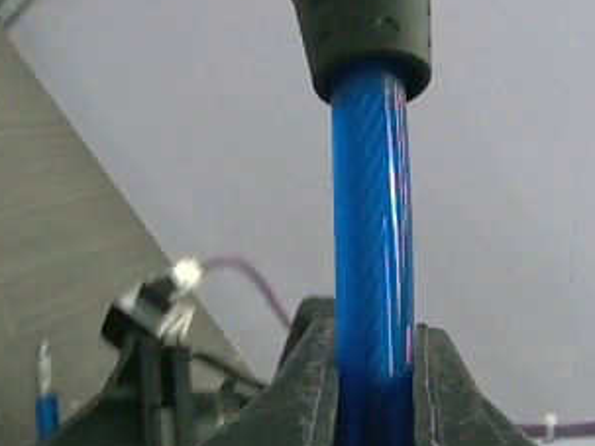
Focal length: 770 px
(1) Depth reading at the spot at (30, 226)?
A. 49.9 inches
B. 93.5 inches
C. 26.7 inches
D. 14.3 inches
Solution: C
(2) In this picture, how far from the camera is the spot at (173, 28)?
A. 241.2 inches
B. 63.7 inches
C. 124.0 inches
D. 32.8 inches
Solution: D
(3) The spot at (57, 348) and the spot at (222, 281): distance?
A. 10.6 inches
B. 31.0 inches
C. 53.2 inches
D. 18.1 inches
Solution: A
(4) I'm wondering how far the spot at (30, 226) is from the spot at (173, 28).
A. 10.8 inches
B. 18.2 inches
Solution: A
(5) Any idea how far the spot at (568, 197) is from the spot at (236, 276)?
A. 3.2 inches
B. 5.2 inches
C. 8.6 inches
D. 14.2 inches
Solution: D
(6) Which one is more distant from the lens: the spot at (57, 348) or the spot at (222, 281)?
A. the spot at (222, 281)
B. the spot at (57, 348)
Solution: A
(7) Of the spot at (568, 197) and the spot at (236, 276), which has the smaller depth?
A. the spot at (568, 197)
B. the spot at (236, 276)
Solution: A
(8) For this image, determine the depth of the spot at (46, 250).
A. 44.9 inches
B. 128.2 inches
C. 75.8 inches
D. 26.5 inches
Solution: D
